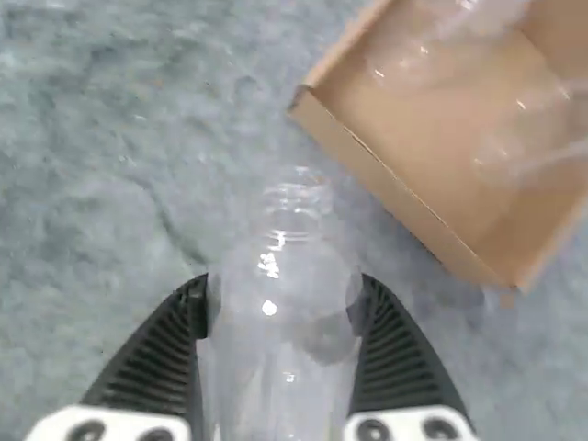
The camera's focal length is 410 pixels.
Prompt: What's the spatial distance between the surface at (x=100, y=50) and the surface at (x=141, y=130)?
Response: 48 mm

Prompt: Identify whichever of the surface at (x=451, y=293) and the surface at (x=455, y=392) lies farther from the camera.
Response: the surface at (x=451, y=293)

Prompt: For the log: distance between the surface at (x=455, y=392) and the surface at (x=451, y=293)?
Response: 188 mm

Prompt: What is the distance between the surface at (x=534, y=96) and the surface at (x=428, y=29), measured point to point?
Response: 86 mm

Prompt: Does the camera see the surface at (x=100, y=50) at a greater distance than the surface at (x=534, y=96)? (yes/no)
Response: no

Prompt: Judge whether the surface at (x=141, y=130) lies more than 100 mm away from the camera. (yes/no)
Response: yes

